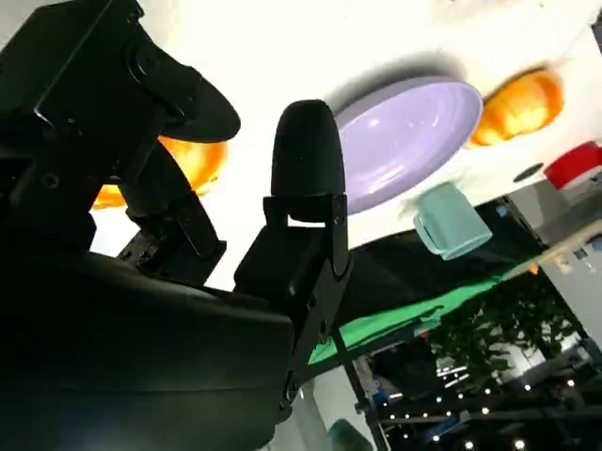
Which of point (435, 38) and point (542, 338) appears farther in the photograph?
point (542, 338)

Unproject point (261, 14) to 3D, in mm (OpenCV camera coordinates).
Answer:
(-21, -114, 193)

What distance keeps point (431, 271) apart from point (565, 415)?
548.2 cm

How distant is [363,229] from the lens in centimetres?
58.5

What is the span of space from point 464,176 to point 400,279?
520 millimetres

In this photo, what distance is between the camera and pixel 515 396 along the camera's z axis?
517.7 centimetres

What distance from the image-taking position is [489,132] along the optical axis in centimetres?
37.5

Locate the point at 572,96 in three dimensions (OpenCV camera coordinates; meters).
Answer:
(0.336, -0.166, 0.453)

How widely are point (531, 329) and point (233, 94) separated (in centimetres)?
445.0

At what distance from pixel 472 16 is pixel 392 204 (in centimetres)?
30.3

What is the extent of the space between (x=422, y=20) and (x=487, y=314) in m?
4.451

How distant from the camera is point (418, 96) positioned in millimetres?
308

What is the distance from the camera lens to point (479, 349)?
13.293ft

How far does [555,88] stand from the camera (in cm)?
34.6

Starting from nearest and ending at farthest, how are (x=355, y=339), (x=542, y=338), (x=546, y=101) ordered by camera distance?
(x=546, y=101) → (x=355, y=339) → (x=542, y=338)

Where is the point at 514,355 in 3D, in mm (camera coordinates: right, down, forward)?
(2391, 1428, 4109)

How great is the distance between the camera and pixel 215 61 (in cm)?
20.8

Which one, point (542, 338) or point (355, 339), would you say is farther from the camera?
point (542, 338)

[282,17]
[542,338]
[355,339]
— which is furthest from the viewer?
[542,338]

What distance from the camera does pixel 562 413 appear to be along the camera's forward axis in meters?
4.877

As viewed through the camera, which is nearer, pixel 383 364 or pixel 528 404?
pixel 383 364

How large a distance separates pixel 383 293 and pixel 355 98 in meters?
0.780

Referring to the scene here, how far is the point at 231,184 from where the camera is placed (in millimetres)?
325
